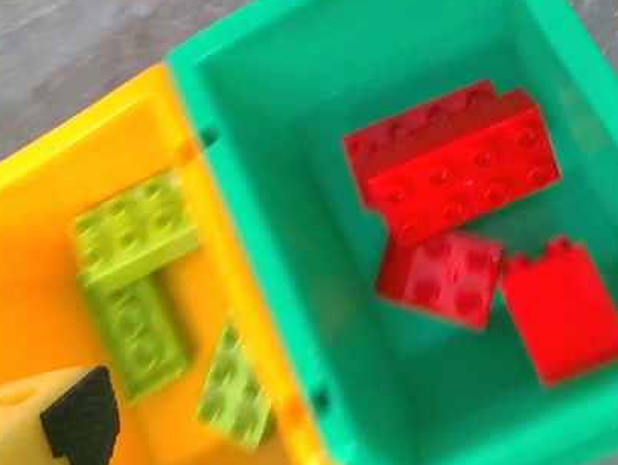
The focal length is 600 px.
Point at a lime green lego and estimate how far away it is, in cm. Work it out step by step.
Pixel: (143, 229)
Edges: (112, 197), (150, 272)
Apparent size = sqrt((150 - 112)**2 + (272 - 197)**2) = 84 px
True size ~ 3.6 cm
Distance from the camera = focal length * true size / apparent size = 600 * 3.6 / 84 = 25.7 cm
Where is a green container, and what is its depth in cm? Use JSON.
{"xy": [445, 0], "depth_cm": 22.0}
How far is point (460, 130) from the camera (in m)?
0.214
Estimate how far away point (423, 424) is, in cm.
22.8
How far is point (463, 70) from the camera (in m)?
0.252
